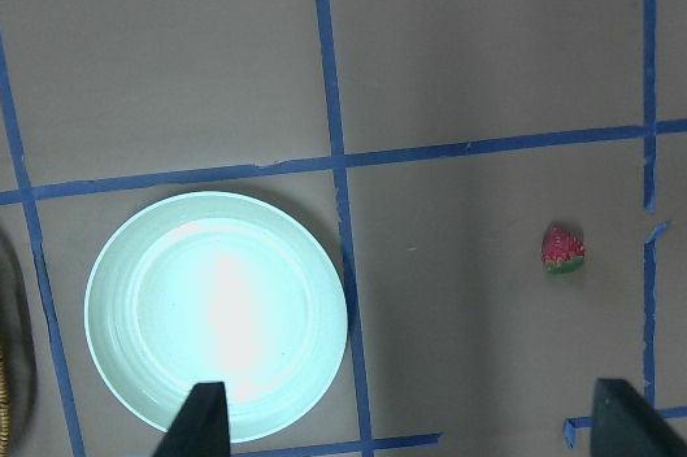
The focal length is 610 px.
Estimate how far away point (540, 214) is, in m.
0.471
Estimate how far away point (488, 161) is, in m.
0.462
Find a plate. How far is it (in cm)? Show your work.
Position in the image: (212, 286)
Endpoints: (86, 294), (346, 335)
Size in pixels = √((346 − 86)² + (335 − 294)²) = 263 px
Actual size ≈ 19.7 cm
Distance = focal length × actual size ÷ size in pixels = 610 × 19.7 ÷ 263 = 45.7 cm
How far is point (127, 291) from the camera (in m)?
0.465
